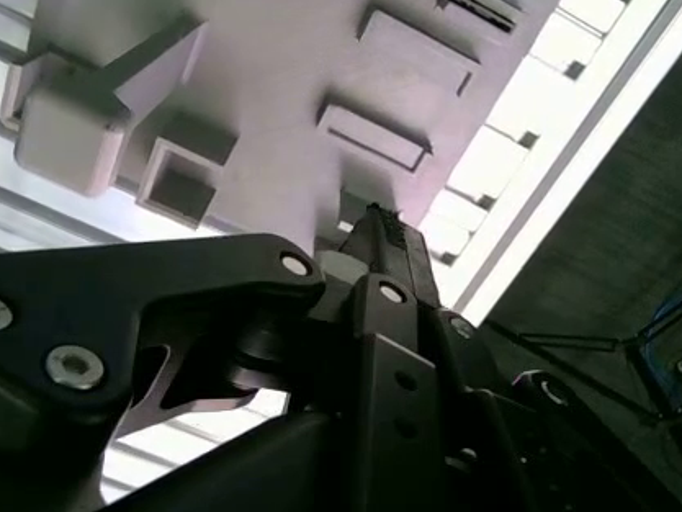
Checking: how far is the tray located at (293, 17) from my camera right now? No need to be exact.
31 cm
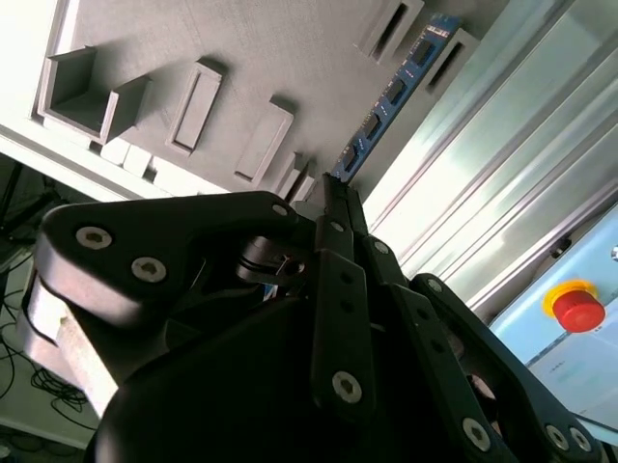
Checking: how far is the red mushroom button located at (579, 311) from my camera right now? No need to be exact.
26 cm
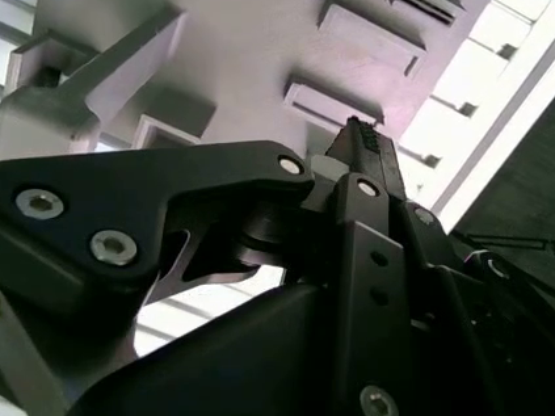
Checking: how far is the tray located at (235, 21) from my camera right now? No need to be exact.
28 cm
